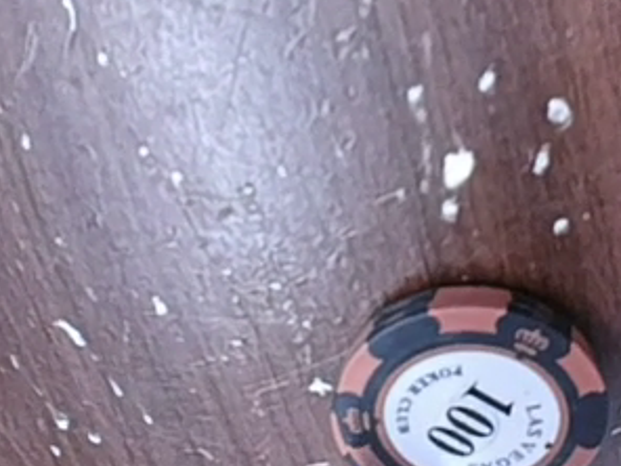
Input: What's the distance from my viewpoint to the surface at 257,380 in centimetres? Format: JSON
Output: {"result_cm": 12}
Input: What's the distance to the surface at 399,385 from the camera position in centimetres? Format: JSON
Output: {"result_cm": 10}
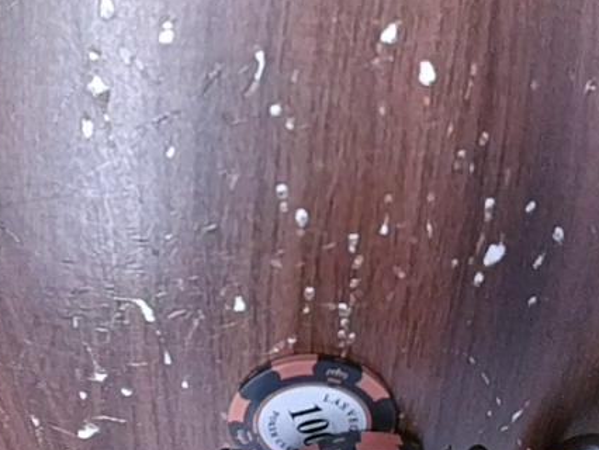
Input: What's the distance from my viewpoint to the surface at 426,311 in centimetres? Format: JSON
Output: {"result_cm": 10}
Input: What's the distance to the surface at 224,114 from the camera position in centimetres? Format: JSON
Output: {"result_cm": 9}
